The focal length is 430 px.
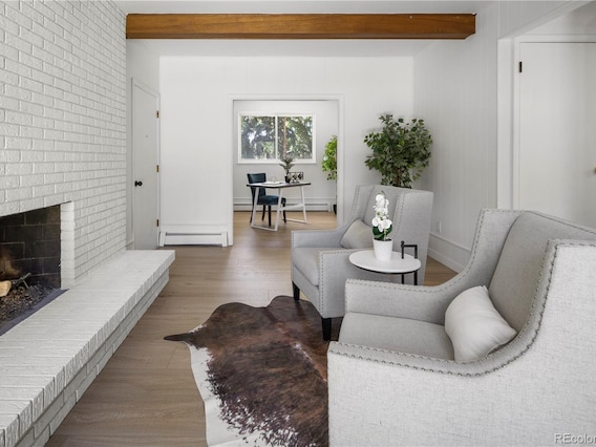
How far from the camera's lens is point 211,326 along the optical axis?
282cm

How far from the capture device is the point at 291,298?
3457 mm

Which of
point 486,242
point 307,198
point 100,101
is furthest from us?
point 307,198

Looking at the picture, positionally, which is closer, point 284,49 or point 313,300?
point 313,300

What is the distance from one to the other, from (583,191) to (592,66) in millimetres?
1037

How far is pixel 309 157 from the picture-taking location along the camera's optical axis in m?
10.0

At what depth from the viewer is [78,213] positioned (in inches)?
110

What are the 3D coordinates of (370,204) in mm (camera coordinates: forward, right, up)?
(3313, 560, 150)

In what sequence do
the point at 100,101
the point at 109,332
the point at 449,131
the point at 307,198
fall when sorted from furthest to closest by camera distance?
the point at 307,198 > the point at 449,131 > the point at 100,101 > the point at 109,332

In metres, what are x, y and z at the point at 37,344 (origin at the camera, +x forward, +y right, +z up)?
(1.82, -1.13, -0.52)

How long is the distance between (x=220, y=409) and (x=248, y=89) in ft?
15.3

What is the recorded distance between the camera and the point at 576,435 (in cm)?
106

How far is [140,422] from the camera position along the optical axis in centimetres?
176

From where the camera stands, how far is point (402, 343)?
5.08ft

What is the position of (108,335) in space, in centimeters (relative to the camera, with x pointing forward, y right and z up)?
(213, -96, -56)

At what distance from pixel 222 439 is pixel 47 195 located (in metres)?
1.67

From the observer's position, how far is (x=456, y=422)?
1.08 m

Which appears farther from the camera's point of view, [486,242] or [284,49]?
[284,49]

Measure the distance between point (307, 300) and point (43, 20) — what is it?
99.4 inches

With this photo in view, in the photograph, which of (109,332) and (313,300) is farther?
(313,300)

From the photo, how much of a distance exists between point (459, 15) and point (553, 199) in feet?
6.38

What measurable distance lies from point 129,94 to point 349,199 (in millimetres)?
3087

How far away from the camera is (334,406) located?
1130mm
